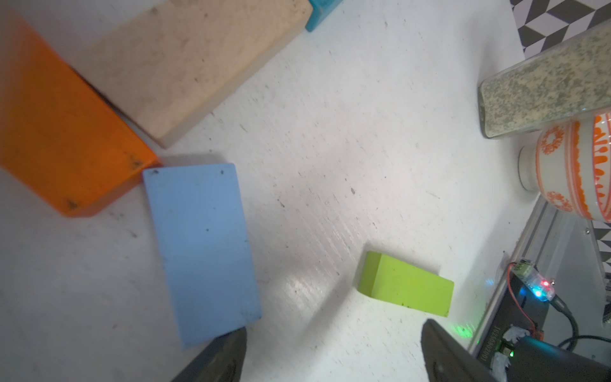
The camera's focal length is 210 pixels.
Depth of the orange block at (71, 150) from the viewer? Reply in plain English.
The camera is 0.060 m from the orange block at (71, 150).
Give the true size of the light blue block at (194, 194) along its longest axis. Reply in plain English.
Somewhere around 0.059 m.
